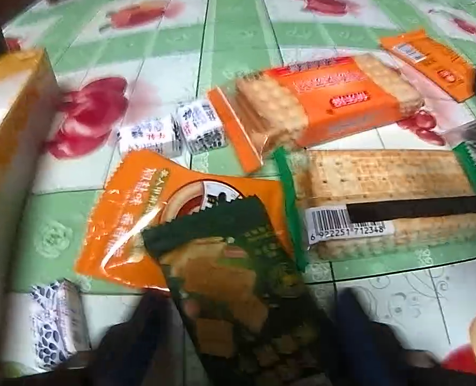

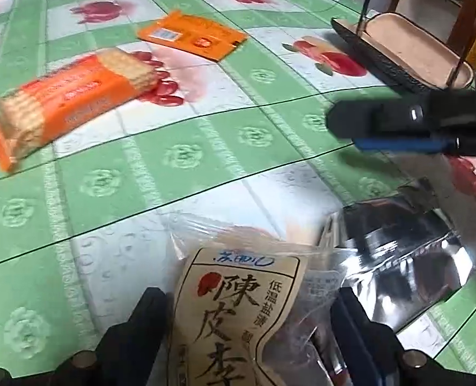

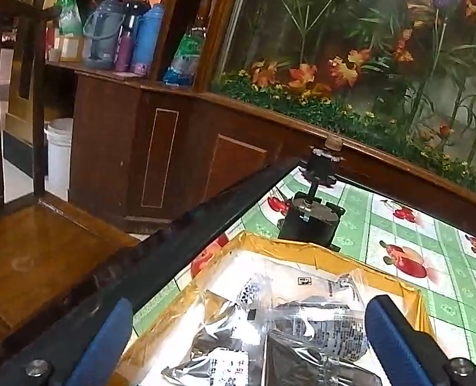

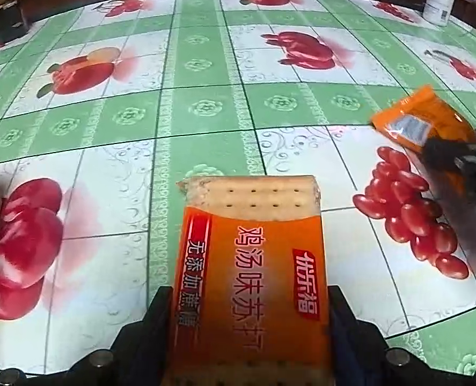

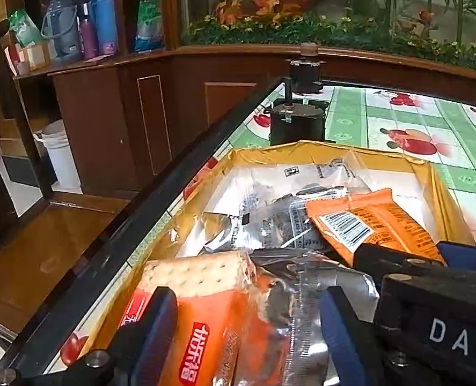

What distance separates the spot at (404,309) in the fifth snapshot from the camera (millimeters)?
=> 78 mm
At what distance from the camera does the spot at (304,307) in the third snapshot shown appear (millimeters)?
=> 205 mm
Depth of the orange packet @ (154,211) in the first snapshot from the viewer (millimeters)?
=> 132 mm
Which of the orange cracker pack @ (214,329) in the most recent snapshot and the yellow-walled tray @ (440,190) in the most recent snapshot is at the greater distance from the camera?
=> the yellow-walled tray
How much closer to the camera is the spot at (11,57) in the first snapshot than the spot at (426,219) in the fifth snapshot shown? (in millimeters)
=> 52 mm
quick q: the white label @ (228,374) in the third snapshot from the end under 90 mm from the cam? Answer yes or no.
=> no
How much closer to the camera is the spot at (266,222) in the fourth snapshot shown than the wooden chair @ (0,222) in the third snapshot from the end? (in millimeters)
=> 519 mm
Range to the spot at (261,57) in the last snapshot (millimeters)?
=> 1247 mm
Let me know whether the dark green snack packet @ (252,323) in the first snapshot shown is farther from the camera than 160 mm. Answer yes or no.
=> no
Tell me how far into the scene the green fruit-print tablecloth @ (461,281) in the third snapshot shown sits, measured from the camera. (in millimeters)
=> 400 mm
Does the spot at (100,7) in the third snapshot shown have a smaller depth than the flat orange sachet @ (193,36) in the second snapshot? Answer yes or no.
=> no
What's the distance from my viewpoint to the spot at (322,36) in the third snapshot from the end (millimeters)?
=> 1226 mm
